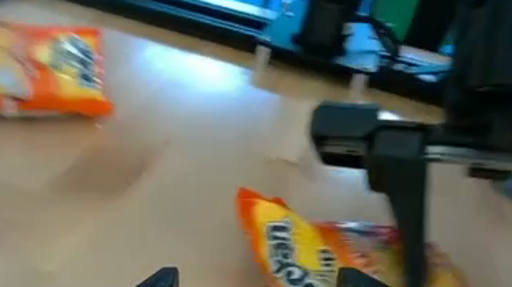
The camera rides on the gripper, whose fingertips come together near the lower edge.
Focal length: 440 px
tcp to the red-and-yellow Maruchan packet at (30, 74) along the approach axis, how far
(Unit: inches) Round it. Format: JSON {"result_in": 10}
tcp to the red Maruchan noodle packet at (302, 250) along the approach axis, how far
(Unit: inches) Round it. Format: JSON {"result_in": 4}
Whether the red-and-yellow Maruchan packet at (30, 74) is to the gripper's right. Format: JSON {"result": false}
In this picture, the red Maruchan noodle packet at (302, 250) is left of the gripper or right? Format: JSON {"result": "right"}
